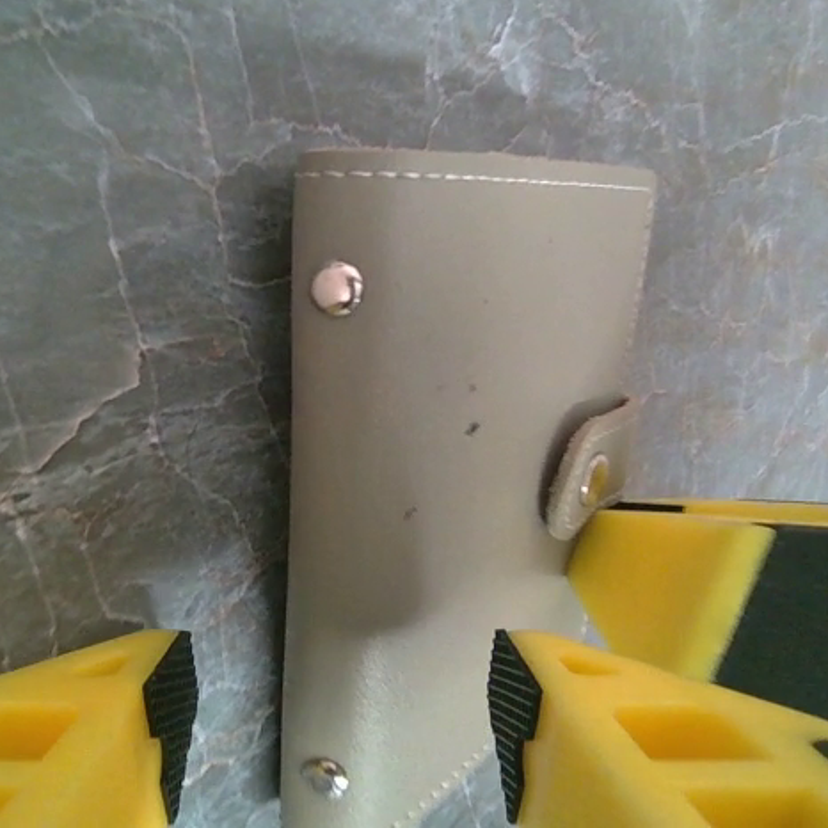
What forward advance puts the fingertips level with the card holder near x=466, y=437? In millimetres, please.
20
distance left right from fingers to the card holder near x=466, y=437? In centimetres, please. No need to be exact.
2 right
